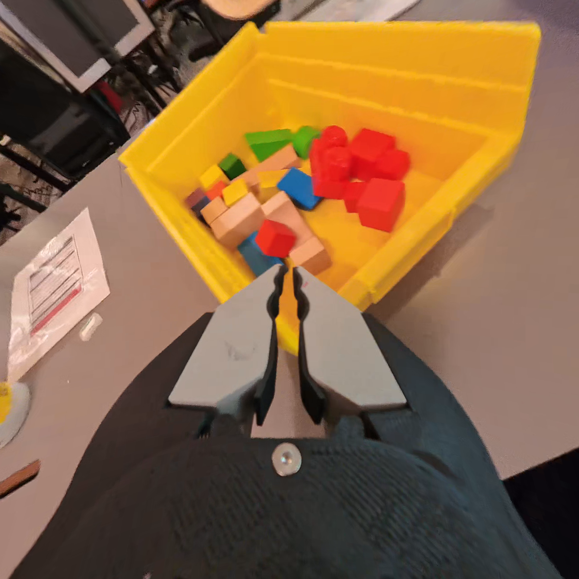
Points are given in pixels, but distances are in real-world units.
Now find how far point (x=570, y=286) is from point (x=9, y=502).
0.574 meters
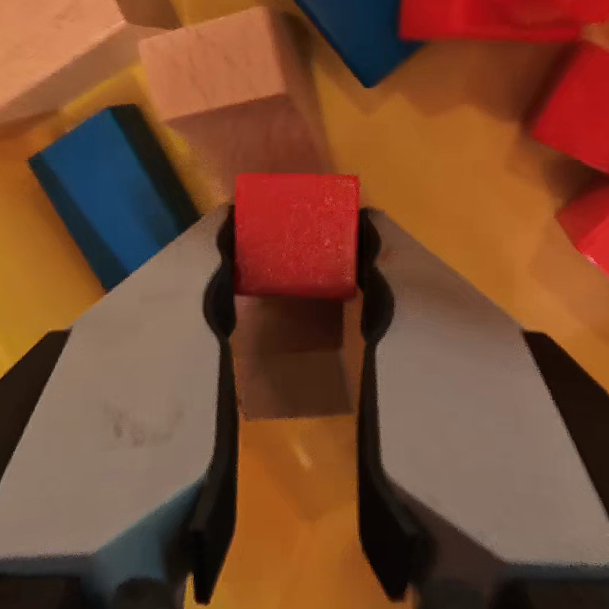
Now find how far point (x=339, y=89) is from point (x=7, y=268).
0.093 meters
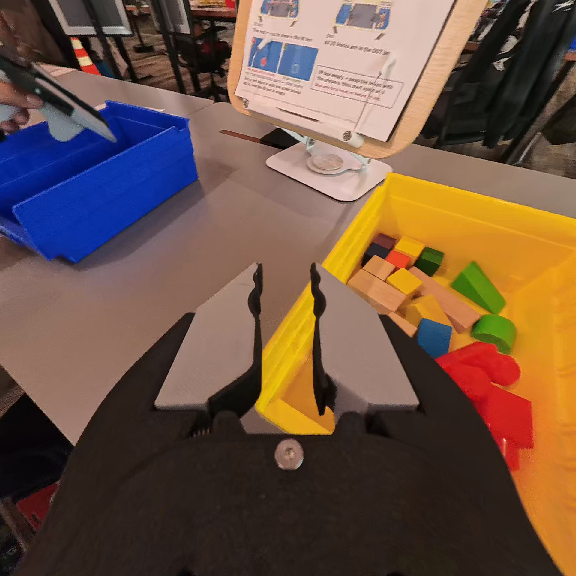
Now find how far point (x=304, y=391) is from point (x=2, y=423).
0.460 meters
